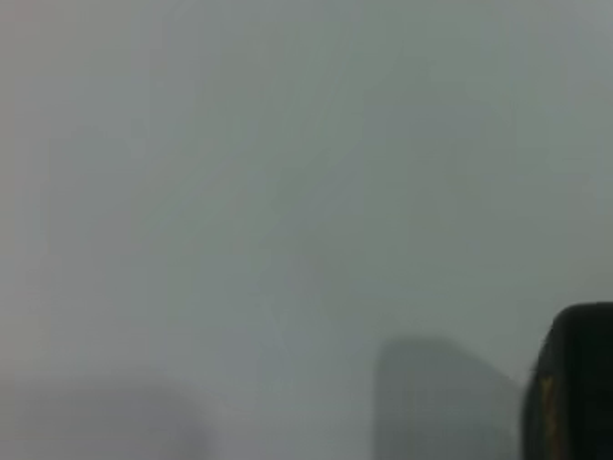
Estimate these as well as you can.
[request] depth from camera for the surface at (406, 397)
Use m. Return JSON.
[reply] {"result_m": 0.262}
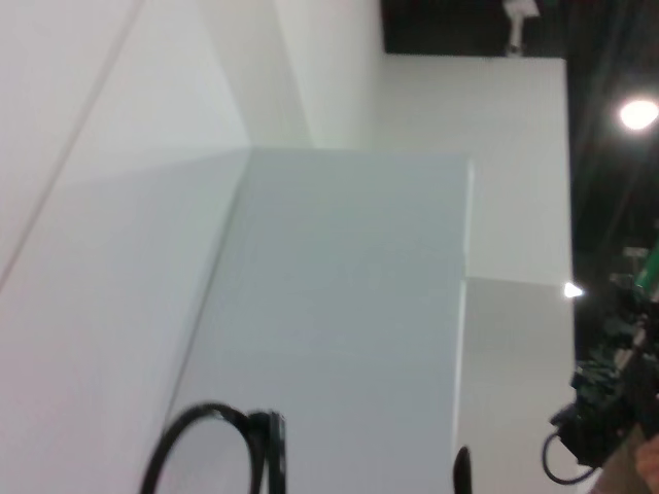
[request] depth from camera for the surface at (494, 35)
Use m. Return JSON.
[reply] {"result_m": 2.779}
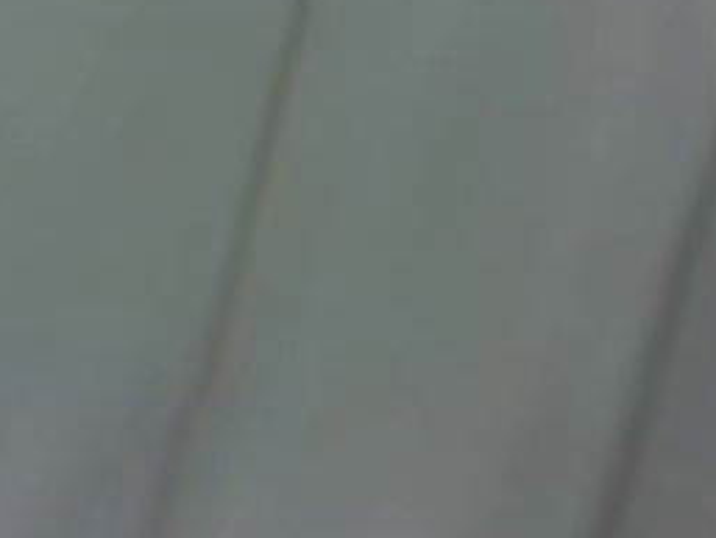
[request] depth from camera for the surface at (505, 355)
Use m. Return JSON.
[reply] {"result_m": 0.797}
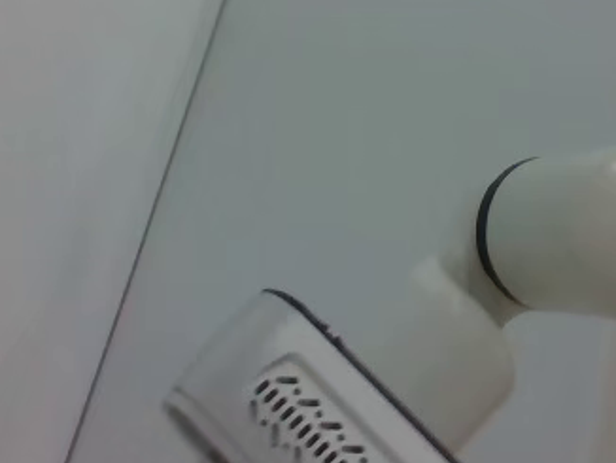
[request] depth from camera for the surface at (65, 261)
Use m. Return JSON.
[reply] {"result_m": 0.837}
